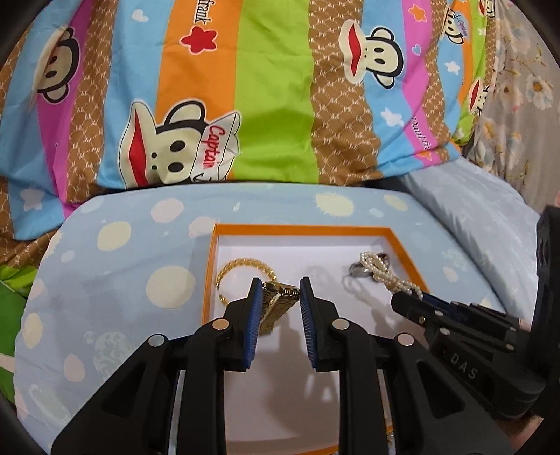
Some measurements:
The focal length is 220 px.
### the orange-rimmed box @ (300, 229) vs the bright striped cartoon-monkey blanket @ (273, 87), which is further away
Farther: the bright striped cartoon-monkey blanket

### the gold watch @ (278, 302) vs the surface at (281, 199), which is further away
Farther: the surface at (281, 199)

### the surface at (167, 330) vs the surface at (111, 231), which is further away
Farther: the surface at (111, 231)

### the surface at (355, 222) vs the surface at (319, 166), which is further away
Farther: the surface at (319, 166)

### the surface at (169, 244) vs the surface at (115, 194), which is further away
Farther: the surface at (115, 194)

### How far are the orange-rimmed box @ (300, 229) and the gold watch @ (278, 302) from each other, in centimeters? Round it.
About 11cm.

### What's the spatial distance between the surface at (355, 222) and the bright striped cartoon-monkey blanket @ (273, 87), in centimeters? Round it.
Just about 27cm.

